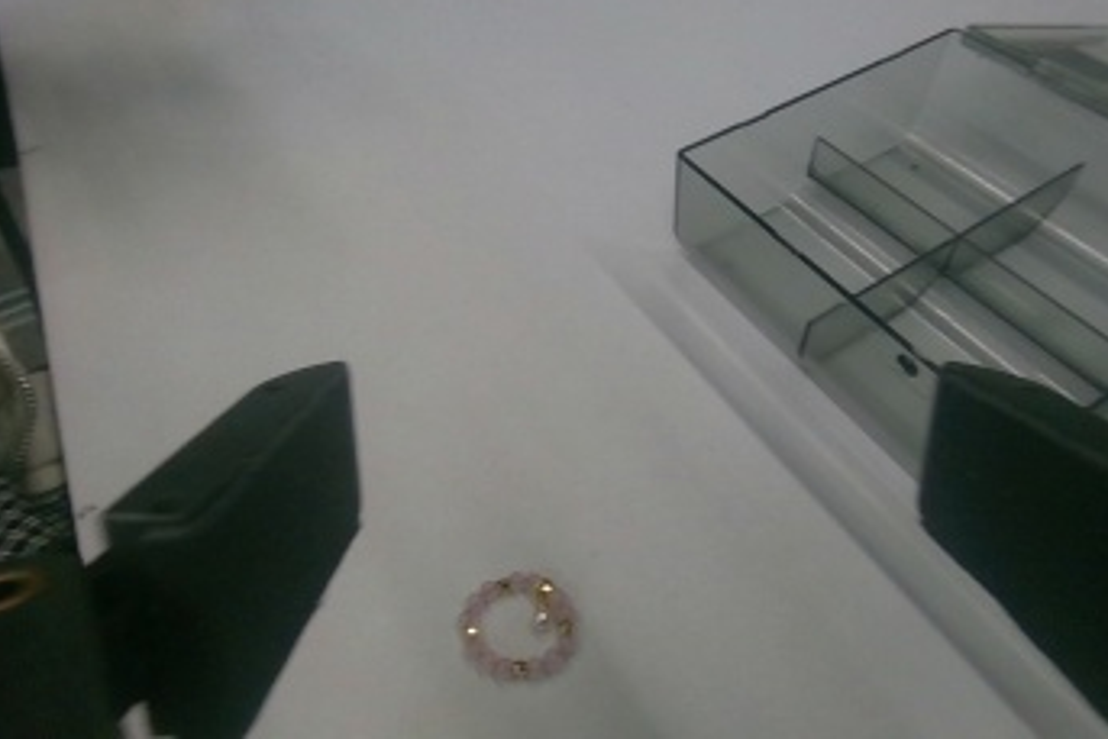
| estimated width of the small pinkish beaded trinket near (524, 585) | 3 centimetres |
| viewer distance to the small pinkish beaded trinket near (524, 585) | 18 centimetres |
